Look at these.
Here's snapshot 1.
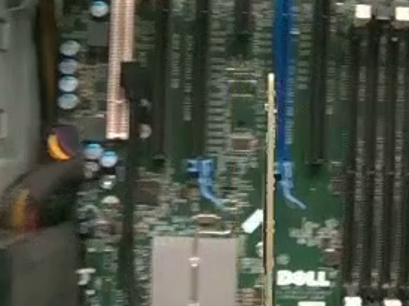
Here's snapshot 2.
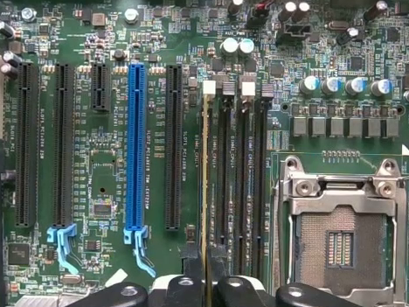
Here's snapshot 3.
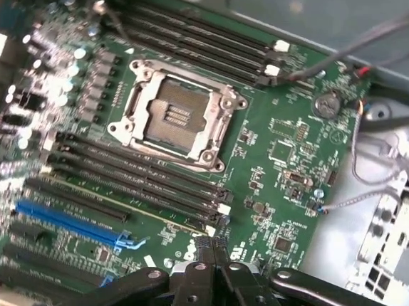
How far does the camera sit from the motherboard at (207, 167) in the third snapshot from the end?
30.0 centimetres
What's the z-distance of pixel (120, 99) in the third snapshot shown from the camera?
23.5 centimetres
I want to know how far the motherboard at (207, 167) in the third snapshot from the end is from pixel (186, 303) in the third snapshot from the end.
7.1 centimetres
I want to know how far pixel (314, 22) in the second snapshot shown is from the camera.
20.0 centimetres
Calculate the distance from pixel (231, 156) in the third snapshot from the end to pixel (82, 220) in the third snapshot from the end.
8.3 centimetres
